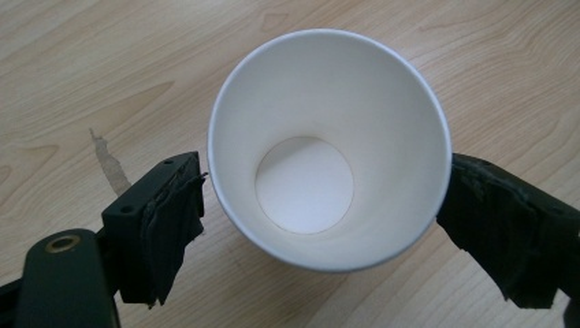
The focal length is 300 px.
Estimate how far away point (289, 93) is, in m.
0.120
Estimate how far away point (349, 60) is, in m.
0.101
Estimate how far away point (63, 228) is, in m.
0.151
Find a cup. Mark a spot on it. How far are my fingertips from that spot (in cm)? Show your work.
Where the fingertips would meet: pixel (316, 169), depth ≈ 11.2 cm
Cup: pixel (328, 140), depth ≈ 16.1 cm
Ahead = object depth - fingertip depth = 16.1 - 11.2 = 4.9 cm
Right of the fingertips ≈ 1.1 cm
Down from the fingertips ≈ -1.5 cm
Total distance = sqrt(ahead^2 + right^2 + down^2) = sqrt(4.9^2 + 1.1^2 + (-1.5)^2) = 5.2 cm
